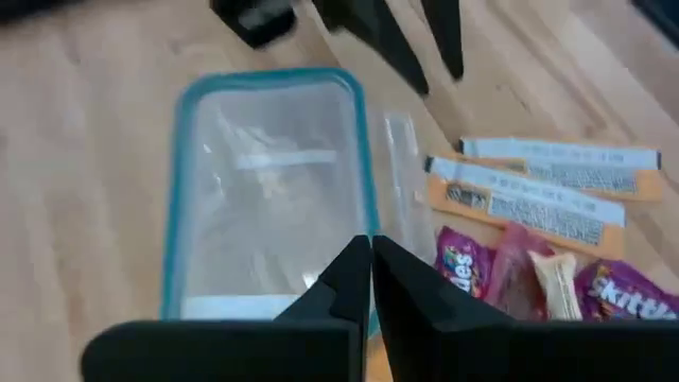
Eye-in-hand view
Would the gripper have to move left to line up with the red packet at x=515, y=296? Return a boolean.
false
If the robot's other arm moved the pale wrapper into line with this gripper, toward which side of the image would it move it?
left
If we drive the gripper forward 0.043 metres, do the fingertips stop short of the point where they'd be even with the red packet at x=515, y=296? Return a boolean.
true
